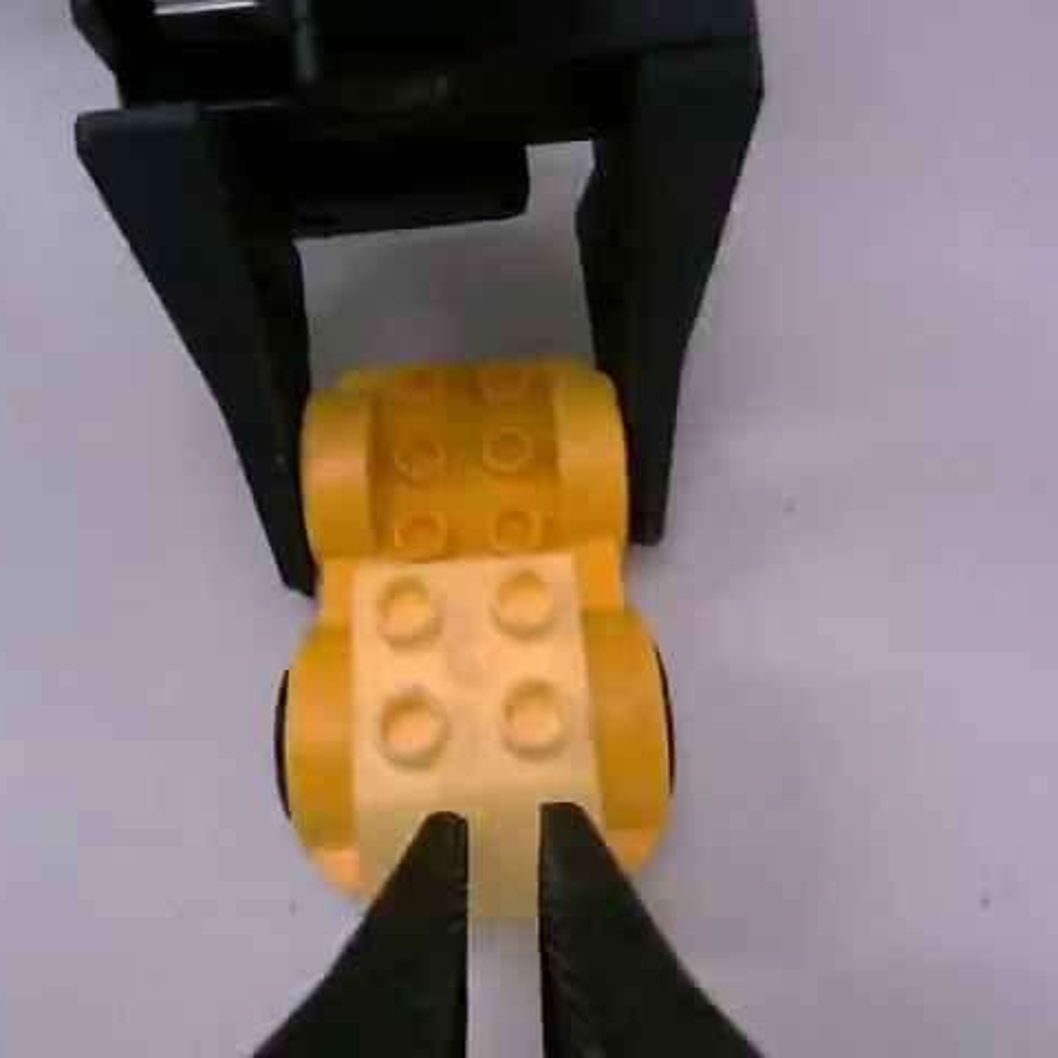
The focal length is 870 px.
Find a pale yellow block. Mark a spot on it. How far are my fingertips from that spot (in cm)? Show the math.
Where the fingertips would meet: pixel (509, 856), depth ≈ 9.5 cm
Pale yellow block: pixel (472, 706), depth ≈ 11.7 cm
Ahead = object depth - fingertip depth = 11.7 - 9.5 = 2.2 cm
Right of the fingertips ≈ -0.5 cm
Down from the fingertips ≈ -1.2 cm
Distance = sqrt(ahead^2 + right^2 + down^2) = sqrt(2.2^2 + (-0.5)^2 + (-1.2)^2) = 2.6 cm
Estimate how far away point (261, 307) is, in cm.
13.6
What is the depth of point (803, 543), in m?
0.170
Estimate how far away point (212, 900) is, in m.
0.144
